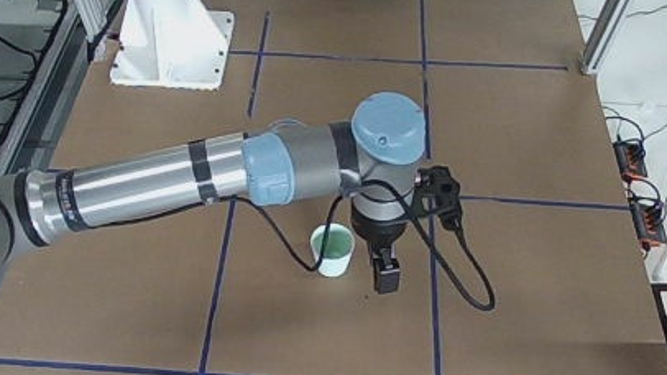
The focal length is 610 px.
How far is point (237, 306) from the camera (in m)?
1.097
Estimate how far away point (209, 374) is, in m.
1.027
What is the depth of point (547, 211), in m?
1.220
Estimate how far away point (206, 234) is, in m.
1.185
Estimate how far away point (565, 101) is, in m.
1.396
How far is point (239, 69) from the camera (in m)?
1.449
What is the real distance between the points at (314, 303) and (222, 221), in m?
0.255
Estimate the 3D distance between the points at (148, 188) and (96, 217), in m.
0.075
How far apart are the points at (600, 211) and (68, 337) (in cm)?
104.1
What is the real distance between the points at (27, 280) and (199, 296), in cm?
32.3
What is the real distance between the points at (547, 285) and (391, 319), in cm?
30.1
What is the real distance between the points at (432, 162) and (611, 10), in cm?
49.4
